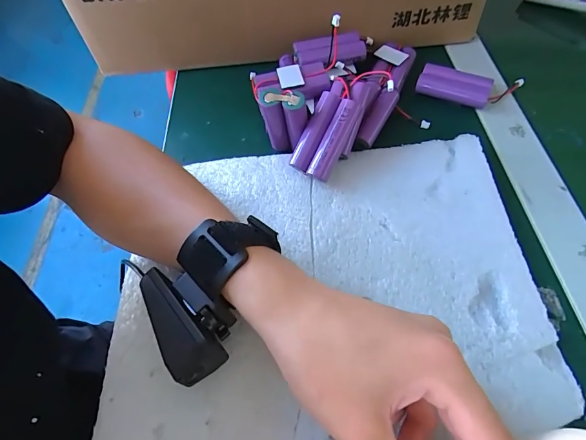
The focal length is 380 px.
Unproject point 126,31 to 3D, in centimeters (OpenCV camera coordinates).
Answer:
(-16.4, -18.6, 36.6)

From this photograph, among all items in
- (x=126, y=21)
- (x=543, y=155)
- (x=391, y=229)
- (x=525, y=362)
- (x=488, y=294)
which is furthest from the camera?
(x=126, y=21)

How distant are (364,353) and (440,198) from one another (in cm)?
17.0

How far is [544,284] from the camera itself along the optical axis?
26.2 cm

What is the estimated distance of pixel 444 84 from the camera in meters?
0.36

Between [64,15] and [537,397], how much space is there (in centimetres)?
283.0

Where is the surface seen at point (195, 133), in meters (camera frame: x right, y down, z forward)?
(-0.094, -0.084, 0.361)

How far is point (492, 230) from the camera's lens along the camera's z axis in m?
0.27

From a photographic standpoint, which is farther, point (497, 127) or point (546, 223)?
point (497, 127)

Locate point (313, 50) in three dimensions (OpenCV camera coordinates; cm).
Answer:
(2.0, -16.2, 35.4)

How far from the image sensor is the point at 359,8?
0.47m

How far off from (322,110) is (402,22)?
16.8 centimetres

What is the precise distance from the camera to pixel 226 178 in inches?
12.45

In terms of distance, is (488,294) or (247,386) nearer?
(247,386)

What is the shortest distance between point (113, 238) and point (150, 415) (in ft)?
0.38

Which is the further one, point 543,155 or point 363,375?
point 543,155

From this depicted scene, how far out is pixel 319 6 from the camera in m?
0.47

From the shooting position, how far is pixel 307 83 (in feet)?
1.09

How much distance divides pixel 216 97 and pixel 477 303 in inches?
12.10

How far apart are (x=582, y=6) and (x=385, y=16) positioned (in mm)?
223

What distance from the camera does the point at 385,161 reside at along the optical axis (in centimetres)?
31.8

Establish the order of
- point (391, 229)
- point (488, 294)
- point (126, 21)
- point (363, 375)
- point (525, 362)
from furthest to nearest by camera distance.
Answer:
point (126, 21) > point (391, 229) > point (488, 294) > point (525, 362) > point (363, 375)

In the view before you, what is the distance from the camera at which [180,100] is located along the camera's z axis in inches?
15.31
